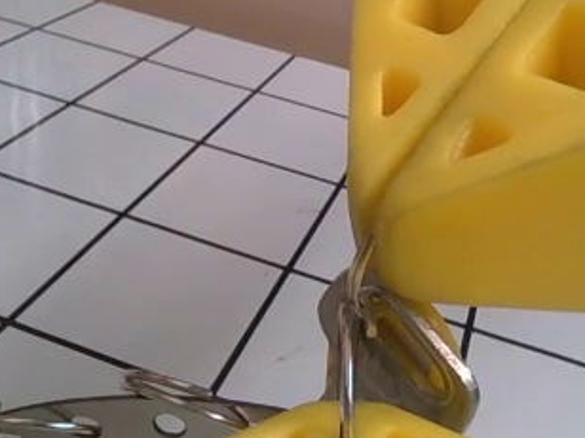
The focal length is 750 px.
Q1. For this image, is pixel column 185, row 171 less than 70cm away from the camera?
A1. yes

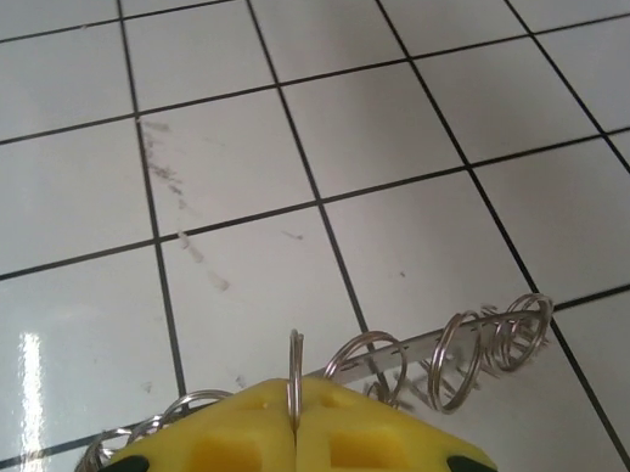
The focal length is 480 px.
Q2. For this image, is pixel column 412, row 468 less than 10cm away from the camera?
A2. yes

